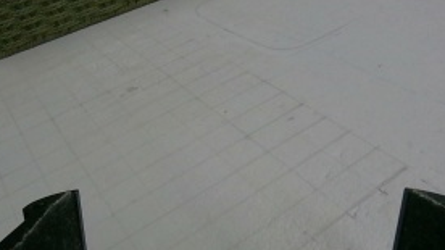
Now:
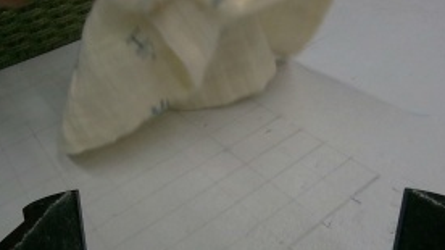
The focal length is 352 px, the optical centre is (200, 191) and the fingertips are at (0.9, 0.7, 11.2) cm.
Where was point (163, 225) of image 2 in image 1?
[183, 211]
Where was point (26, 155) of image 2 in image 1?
[44, 139]
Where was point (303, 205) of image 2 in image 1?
[328, 195]
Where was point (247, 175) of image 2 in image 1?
[268, 162]
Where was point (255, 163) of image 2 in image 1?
[277, 151]
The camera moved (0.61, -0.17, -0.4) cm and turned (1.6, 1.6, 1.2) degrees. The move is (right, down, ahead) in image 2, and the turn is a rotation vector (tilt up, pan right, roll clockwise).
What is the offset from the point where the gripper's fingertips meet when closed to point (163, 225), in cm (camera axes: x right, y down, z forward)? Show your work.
In image 1: (183, 211)
Lens distortion: small
Corrected for the turn = (183, 211) rotated by (-1.6, -1.6, -1.2) degrees = (174, 221)
Disparity in x = 174 - 163 = 11 px
Pixels from centre = 174 - 200 = -26 px
Depth = (focal length × move right - pixels from centre × move ahead) / disparity = (352 × 0.61 - (-26) × (-0.4)) / 11 = (214.72 - 10.4) / 11 = 204.32 / 11 = 18.6 cm
Right of the camera = (x - centre x) × depth / focal length = (163 - 200) × 18.6 / 352 = -2.0 cm
Down from the camera = (y - centre y) × depth / focal length = (225 - 191) × 18.6 / 352 = 1.8 cm
From the fingertips = (right, down, depth) - fingertips = (-2.0, 1.8, 18.6) - (0.9, 0.7, 11.2) = (-2.9, 1.1, 7.4) cm
Between the fingers? no
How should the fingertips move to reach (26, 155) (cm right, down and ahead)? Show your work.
In image 1: (44, 139)
Lens distortion: small
Corrected for the turn = (44, 139) rotated by (-1.6, -1.6, -1.2) degrees = (32, 152)
Disparity in x = 32 - 26 = 6 px, too small to triangulate
Estimated depth ≈ 25.0 cm
Right of the camera = (x - centre x) × depth / focal length = (26 - 200) × 25.0 / 352 = -12.4 cm
Down from the camera = (y - centre y) × depth / focal length = (155 - 191) × 25.0 / 352 = -2.6 cm
From the fingertips = (right, down, depth) - fingertips = (-12.4, -2.6, 25.0) - (0.9, 0.7, 11.2) = (-13.3, -3.3, 13.8) cm
Between the fingers? no
